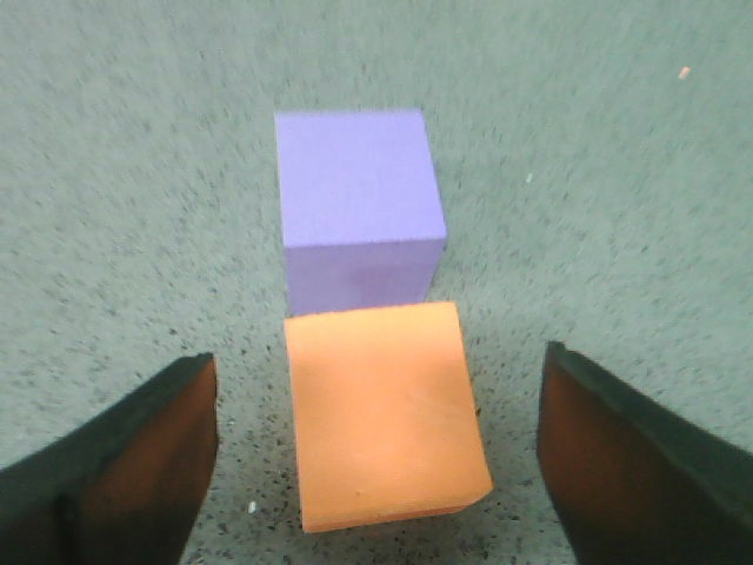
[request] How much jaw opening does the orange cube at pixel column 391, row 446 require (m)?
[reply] 0.056 m
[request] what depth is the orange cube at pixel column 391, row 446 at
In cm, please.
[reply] 17.5 cm
